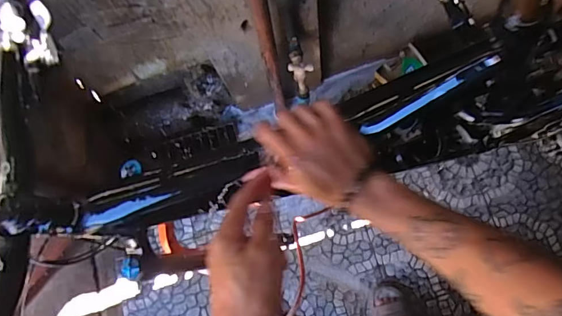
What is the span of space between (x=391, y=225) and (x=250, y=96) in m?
1.002

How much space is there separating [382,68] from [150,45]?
0.718 m

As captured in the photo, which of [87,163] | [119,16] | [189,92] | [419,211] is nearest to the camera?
[419,211]

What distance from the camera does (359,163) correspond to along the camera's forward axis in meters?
0.462

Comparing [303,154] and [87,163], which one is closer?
[303,154]

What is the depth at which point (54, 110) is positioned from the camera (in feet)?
3.590

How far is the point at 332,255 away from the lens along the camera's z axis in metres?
1.385

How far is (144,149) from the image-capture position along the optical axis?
1.345 m

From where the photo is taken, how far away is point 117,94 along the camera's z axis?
1274 mm

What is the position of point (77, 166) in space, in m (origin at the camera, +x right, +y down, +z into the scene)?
(-0.513, 0.020, 1.147)

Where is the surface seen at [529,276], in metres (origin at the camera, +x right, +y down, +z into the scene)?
(0.197, 0.095, 0.326)

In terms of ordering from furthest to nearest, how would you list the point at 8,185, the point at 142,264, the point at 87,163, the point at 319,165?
the point at 87,163 → the point at 142,264 → the point at 8,185 → the point at 319,165

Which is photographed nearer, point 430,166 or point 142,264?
point 142,264

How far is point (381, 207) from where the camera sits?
17.28 inches

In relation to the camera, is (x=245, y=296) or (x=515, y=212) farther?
(x=515, y=212)

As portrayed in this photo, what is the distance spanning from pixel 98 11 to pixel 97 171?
44.9 cm

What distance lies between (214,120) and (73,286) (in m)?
0.708

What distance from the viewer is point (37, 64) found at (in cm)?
57.2

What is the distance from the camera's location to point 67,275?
147.3 cm

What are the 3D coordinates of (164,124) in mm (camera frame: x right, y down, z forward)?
(-365, -106, 1401)

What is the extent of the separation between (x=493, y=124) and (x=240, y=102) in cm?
92.9

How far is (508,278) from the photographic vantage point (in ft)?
1.107

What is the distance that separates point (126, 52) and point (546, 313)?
1.058 meters
